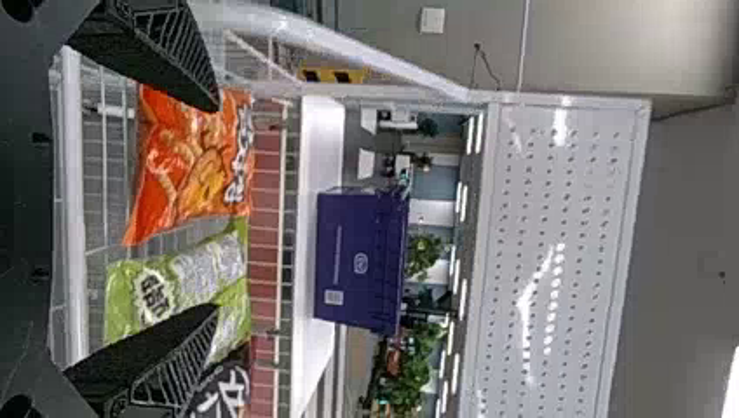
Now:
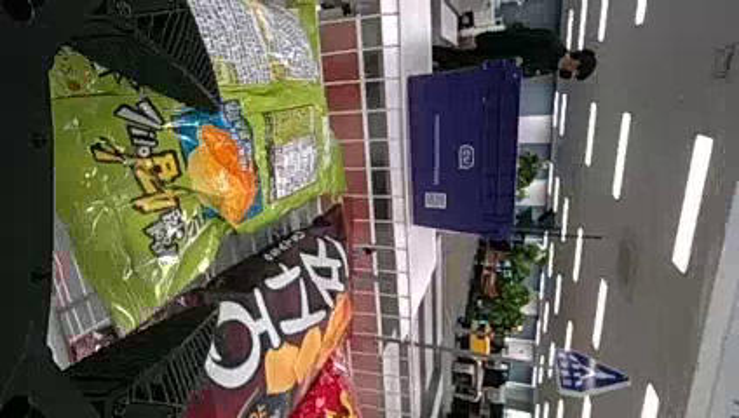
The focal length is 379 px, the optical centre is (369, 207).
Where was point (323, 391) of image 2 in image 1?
out of view
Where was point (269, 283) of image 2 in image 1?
[199, 407]
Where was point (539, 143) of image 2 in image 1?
[443, 227]
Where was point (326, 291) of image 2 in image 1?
[233, 409]
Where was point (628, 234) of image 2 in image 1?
hidden
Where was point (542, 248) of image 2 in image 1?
[444, 326]
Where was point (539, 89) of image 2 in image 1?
[443, 180]
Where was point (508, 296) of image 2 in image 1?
[409, 374]
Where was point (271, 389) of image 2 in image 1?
out of view
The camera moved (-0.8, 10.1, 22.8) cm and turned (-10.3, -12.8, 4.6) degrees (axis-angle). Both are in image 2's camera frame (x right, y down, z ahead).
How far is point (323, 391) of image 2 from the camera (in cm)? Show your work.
Same point in image 1: out of view, so can't triangulate
Depth ≈ 34.6 cm
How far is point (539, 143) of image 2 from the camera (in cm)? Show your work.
Same point in image 1: (443, 227)
Lens distortion: small
Corrected for the turn = (443, 227) rotated by (10.3, 12.8, -4.6) degrees = (536, 147)
Shift in y = 147 − 143 = 4 px, too small to triangulate
Depth ≈ 1060.0 cm
